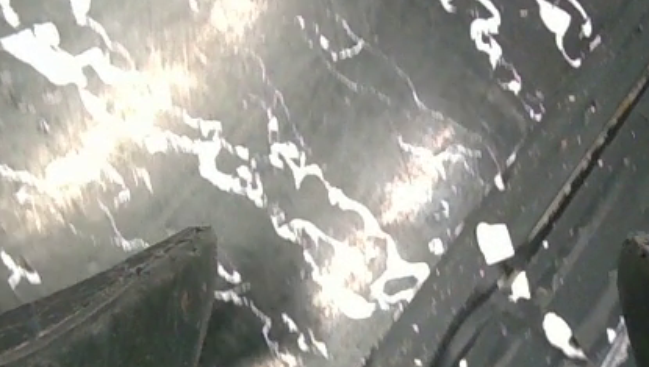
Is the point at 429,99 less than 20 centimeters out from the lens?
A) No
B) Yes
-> A
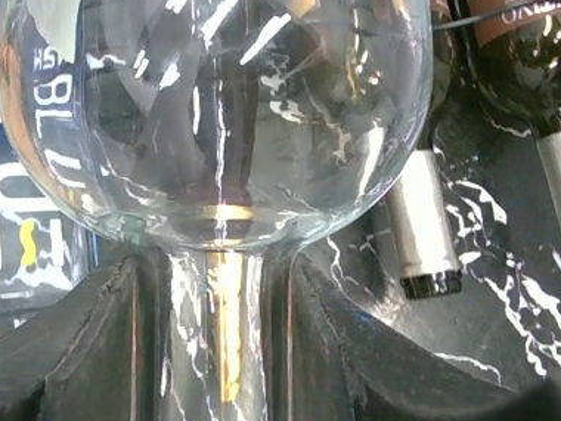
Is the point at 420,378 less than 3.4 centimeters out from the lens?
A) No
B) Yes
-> A
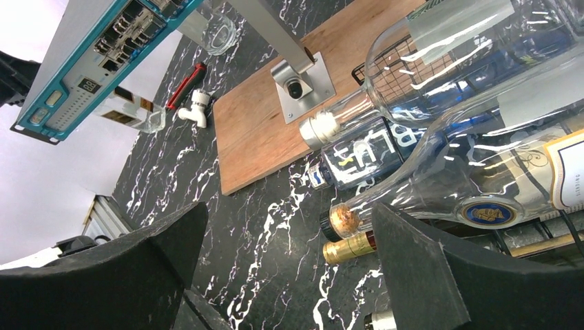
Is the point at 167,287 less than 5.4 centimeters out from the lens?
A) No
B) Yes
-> A
